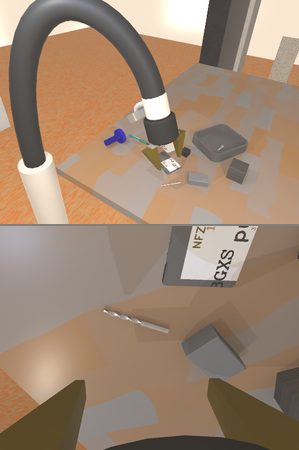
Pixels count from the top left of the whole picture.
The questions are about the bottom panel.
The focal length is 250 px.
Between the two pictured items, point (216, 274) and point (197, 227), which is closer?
point (197, 227)

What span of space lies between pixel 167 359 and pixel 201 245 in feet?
0.34

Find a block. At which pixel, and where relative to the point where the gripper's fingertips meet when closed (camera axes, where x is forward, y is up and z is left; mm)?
[213,354], offset (74, 12, -52)

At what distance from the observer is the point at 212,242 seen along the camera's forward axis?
0.16m

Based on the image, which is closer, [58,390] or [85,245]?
[85,245]

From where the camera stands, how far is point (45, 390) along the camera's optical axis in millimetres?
227

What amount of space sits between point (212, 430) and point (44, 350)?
23.1 cm

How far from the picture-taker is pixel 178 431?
30.9 centimetres

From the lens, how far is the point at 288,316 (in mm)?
213

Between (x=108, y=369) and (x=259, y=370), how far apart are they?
148 mm

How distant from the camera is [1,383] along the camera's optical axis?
1455 millimetres

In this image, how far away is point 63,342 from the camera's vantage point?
0.19 metres

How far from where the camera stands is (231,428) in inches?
4.07

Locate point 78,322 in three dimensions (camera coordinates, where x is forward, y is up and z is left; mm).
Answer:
(184, 12, 54)

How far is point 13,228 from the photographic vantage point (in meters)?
0.14

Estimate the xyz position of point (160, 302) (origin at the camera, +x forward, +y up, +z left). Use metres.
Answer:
(0.185, 0.026, -0.008)

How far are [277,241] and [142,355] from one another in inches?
5.06

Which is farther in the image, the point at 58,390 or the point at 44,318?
the point at 58,390
